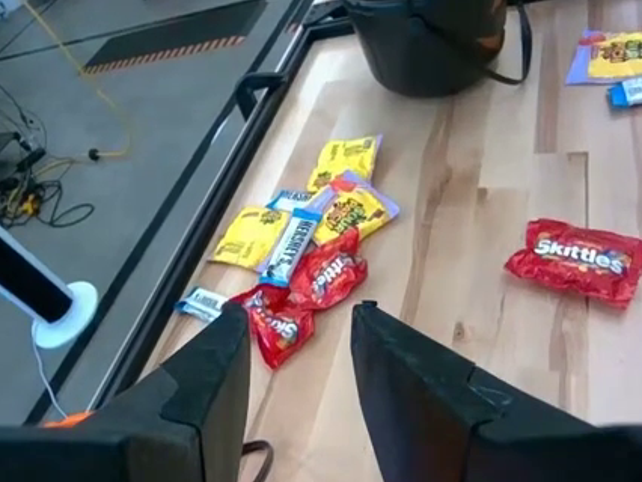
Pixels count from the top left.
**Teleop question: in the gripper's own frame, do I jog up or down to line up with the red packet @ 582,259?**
Down

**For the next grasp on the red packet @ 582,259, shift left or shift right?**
Right

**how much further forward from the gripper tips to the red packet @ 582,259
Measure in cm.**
Approx. 23.7 centimetres

